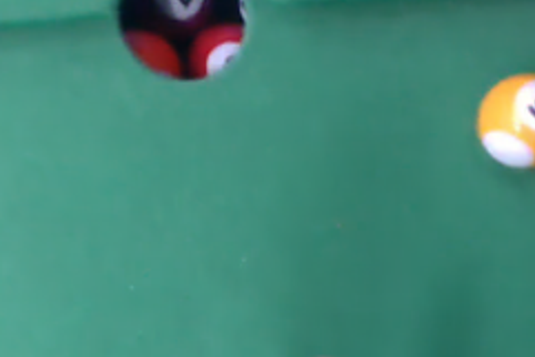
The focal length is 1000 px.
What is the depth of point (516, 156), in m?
0.279
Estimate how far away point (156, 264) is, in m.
0.293
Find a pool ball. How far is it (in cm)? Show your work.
Pixel: (527, 109)
Endpoints: (526, 74), (526, 167)
Size in the image = 167 - 74 = 93 px
Actual size: about 2.5 cm
Distance from the camera = focal length * actual size / size in the image = 1000 * 2.5 / 93 = 26.9 cm
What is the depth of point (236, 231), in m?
0.294
